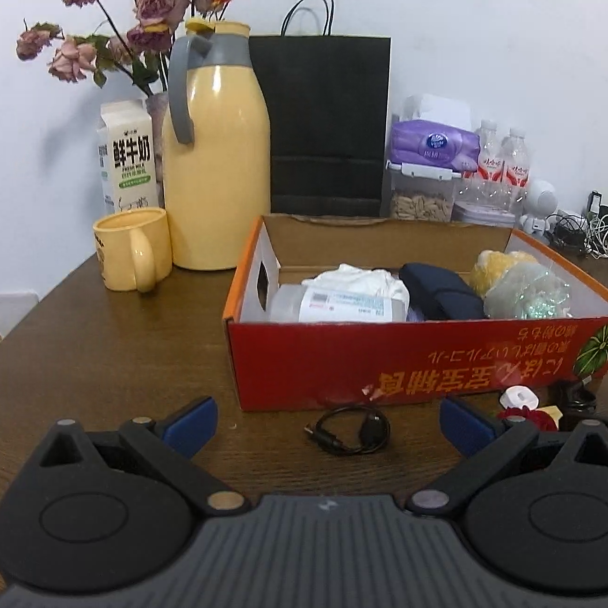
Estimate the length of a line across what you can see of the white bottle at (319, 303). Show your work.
Real size ≈ 8.6 cm
Endpoints: (270, 303), (403, 303)
Apparent size = 403 - 270 = 133 px
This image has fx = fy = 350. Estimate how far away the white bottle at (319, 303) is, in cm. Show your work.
Depth = focal length * real size / apparent size = 350 * 8.6 / 133 = 22.6 cm
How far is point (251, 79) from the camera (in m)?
0.345
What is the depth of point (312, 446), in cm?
19.9
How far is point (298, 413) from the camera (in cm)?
22.2
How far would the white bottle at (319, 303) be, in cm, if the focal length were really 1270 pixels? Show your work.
Depth = focal length * real size / apparent size = 1270 * 8.6 / 133 = 82.1 cm
